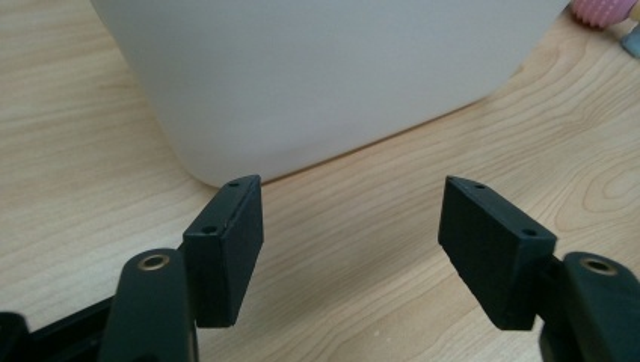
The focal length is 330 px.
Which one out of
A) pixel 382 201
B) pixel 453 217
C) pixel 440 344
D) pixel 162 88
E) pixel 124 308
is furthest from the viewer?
pixel 382 201

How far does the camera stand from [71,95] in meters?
0.213

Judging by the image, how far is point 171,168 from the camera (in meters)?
0.194

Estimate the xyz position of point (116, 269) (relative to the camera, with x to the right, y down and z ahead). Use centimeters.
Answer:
(-10.1, 4.4, 16.1)

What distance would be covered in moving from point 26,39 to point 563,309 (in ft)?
1.106

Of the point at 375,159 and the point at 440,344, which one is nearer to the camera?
the point at 440,344

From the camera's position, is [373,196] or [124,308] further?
[373,196]

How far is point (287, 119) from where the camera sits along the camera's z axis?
152mm

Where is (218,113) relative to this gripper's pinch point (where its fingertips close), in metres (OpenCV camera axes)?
(-0.051, -0.035, 0.019)

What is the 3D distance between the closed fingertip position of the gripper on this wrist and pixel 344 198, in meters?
0.085

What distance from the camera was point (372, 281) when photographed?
17.4 centimetres

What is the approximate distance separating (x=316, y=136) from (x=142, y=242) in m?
0.106

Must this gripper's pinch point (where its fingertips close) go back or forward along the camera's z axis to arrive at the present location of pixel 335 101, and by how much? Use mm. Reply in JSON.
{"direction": "forward", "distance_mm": 44}

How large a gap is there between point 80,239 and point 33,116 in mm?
95

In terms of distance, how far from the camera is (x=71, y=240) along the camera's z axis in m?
0.165

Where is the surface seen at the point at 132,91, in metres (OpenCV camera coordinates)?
(-0.127, -0.061, 0.220)

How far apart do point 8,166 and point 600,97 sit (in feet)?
1.395

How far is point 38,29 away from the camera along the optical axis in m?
0.243

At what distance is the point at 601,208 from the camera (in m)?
0.215

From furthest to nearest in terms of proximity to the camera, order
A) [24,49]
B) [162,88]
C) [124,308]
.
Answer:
[24,49]
[162,88]
[124,308]

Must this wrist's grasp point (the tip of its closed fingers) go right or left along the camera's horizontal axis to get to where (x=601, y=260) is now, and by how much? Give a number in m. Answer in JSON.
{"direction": "right", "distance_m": 0.048}

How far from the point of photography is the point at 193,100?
12.5 centimetres

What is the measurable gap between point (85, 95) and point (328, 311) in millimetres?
206

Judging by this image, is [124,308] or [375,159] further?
[375,159]

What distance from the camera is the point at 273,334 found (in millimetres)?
156

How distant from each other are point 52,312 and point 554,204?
0.939 feet

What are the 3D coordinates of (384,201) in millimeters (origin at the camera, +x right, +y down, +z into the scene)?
(39, 12, 200)
